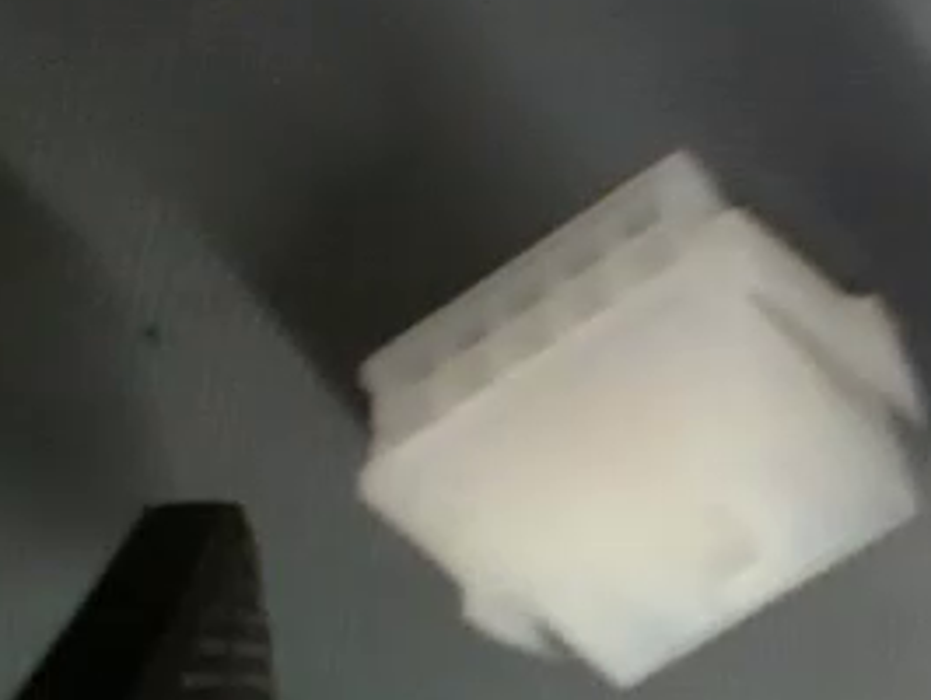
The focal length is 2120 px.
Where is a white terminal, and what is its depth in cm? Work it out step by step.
Position in the image: (635, 439)
Opposite edges: (445, 567), (849, 296)
Apparent size = sqrt((849 - 445)^2 + (567 - 296)^2) = 486 px
Physical size ≈ 3.0 cm
Distance from the camera = focal length * physical size / apparent size = 2120 * 3.0 / 486 = 13.1 cm
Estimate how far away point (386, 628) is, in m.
0.14
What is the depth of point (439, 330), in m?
0.13
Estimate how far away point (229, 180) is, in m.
0.12
